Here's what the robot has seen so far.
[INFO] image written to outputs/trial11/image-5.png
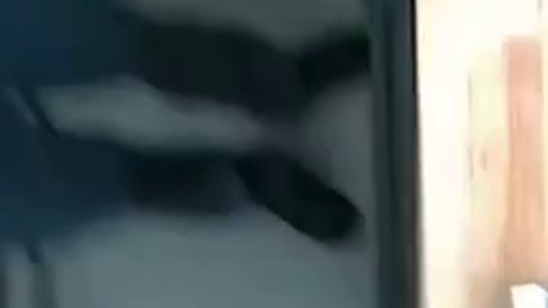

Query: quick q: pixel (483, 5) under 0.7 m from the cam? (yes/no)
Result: yes
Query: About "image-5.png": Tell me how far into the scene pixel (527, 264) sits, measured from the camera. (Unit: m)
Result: 0.266 m
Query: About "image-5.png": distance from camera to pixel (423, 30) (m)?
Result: 0.302 m
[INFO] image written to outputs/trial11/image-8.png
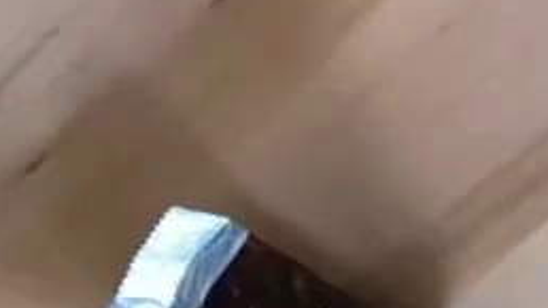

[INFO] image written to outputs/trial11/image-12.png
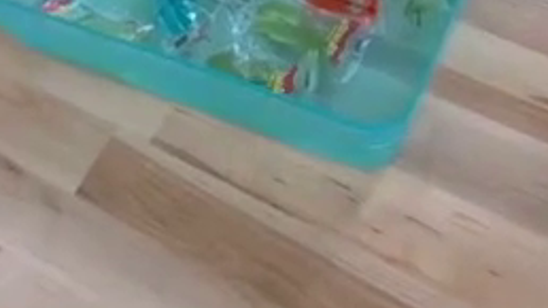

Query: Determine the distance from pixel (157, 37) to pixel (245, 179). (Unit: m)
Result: 0.099 m
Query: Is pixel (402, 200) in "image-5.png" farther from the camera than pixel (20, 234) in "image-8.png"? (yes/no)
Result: yes
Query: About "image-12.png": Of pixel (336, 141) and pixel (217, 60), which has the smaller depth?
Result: pixel (336, 141)
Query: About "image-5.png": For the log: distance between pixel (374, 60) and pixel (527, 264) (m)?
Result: 0.110 m
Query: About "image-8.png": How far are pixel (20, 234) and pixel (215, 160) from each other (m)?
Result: 0.034 m
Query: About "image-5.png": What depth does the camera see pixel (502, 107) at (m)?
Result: 0.278 m
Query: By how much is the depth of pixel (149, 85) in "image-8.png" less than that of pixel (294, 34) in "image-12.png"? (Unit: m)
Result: 0.268 m
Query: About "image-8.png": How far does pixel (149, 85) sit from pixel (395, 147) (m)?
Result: 0.039 m
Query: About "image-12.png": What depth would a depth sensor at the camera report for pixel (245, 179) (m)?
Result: 0.359 m
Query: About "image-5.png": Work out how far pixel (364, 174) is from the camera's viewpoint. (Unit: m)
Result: 0.315 m
